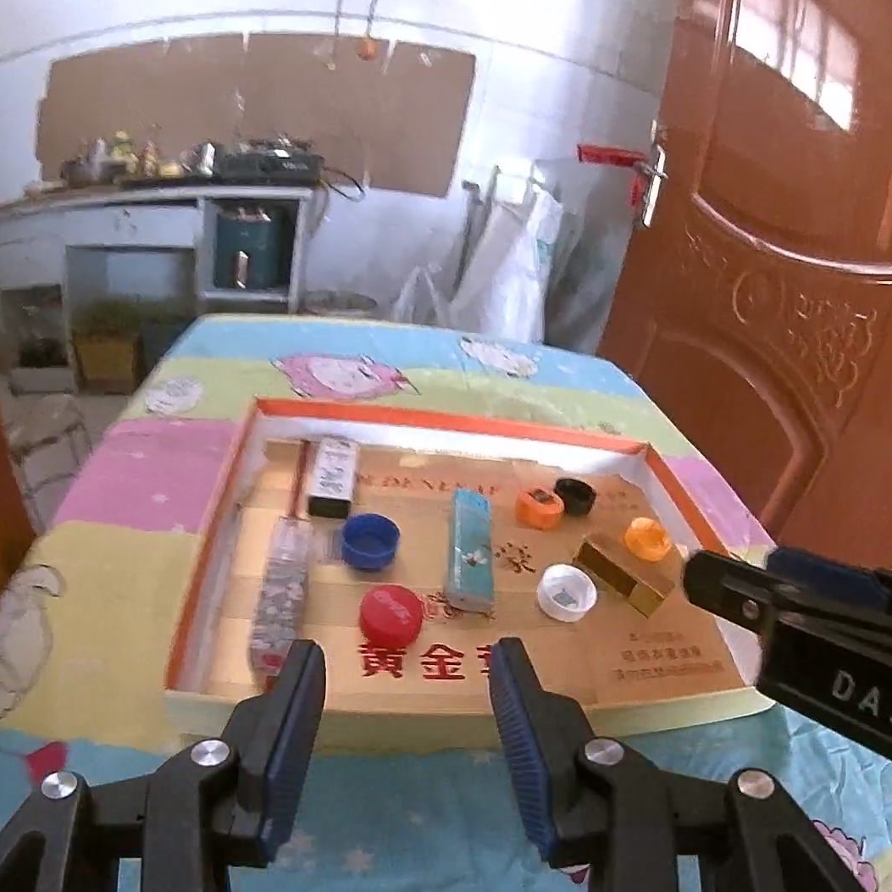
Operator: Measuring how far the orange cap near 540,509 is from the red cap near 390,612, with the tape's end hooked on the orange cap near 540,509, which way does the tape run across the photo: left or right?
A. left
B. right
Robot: A.
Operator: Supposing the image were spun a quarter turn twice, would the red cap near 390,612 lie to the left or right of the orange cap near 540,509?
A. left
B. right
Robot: B.
